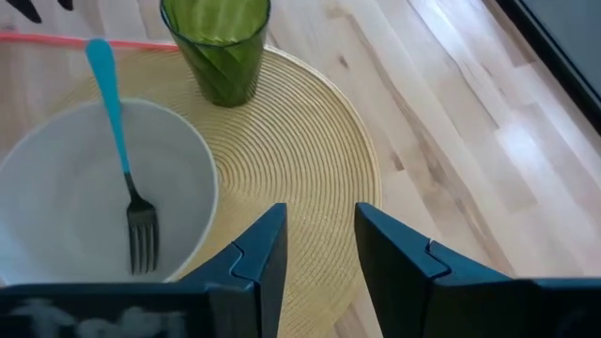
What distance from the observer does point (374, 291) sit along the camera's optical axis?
8.9 cm

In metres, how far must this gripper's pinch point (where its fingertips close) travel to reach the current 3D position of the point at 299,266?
0.205

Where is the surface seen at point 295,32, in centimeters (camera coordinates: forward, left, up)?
(39.3, 0.5, 17.3)

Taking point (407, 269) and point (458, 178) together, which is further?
point (458, 178)

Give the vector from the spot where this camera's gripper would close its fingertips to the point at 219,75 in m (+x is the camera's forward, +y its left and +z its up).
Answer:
(0.167, 0.083, 0.101)

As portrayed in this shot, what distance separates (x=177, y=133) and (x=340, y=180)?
0.555 ft

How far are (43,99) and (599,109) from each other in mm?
664

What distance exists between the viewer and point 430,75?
1.295 feet

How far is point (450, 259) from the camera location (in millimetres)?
67

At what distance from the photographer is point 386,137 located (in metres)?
0.357

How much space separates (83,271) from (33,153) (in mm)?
110

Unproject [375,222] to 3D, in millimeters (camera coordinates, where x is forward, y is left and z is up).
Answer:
(87, -22, -16)

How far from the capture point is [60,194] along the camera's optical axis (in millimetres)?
283

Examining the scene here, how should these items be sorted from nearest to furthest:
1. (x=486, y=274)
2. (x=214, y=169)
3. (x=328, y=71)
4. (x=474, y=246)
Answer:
(x=486, y=274)
(x=214, y=169)
(x=474, y=246)
(x=328, y=71)

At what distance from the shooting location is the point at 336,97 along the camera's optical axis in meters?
0.364

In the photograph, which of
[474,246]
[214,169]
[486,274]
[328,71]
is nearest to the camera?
[486,274]

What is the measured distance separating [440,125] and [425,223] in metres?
0.125

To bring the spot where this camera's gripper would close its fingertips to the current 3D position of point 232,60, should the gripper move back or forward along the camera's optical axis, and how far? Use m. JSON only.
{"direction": "forward", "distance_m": 0.151}

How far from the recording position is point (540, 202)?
0.352 meters

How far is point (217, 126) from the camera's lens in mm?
335

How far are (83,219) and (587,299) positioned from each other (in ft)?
1.139

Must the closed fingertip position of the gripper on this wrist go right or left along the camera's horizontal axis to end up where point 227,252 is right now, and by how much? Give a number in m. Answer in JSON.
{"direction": "left", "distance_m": 0.027}

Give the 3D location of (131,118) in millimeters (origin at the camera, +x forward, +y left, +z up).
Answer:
(274, 151, 43)

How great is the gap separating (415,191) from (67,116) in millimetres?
342

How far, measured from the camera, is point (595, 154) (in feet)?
1.255

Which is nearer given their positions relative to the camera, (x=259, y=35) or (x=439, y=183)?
(x=259, y=35)

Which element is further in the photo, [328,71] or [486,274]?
[328,71]
